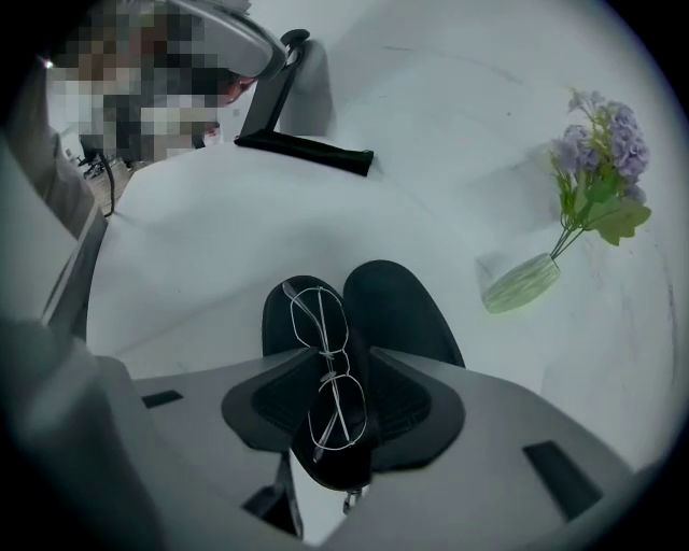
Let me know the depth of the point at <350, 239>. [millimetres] 219 millimetres, roughly.
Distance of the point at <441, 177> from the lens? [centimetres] It's about 26.6 centimetres away.
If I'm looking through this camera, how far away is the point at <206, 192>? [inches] It's 8.1 inches away.
